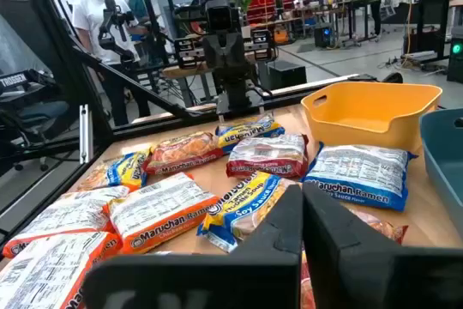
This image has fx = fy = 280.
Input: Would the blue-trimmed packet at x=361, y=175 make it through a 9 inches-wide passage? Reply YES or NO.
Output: YES
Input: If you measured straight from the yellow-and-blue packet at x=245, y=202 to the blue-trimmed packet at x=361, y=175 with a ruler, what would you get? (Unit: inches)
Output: Roughly 5.8 inches.
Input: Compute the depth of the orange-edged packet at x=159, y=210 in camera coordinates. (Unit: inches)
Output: The depth is 13.6 inches.
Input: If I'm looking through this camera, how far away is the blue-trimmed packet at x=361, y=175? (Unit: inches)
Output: Depth: 13.7 inches.
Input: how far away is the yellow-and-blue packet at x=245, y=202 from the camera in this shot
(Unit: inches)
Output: Around 13.4 inches.
